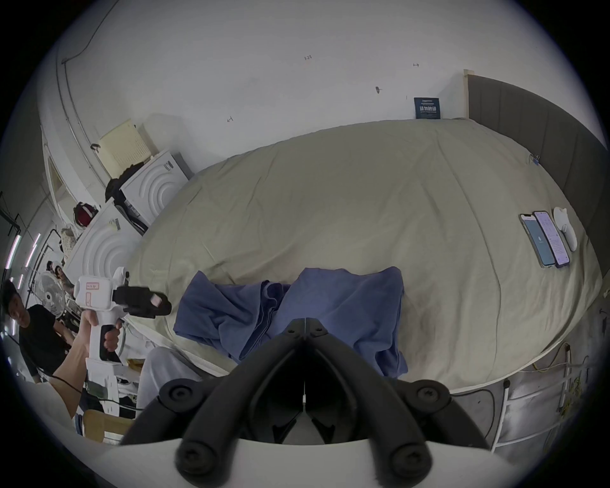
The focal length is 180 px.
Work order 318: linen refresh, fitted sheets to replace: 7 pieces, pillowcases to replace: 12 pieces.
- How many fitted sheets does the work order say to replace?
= The work order says to replace 7 fitted sheets.
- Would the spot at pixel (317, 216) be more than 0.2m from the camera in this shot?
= Yep
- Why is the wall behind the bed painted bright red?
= It isn't red; the wall is white.
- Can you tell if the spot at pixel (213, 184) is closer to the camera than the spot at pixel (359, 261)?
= Nope
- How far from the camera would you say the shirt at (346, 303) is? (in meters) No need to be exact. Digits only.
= 0.21
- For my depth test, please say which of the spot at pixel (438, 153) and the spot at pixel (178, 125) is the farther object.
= spot at pixel (178, 125)
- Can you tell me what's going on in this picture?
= A black gripper is held over a bed with a crumpled blue cloth on it, while a person on the left holds another handheld device in a cluttered room.
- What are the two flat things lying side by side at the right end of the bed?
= Two smartphones
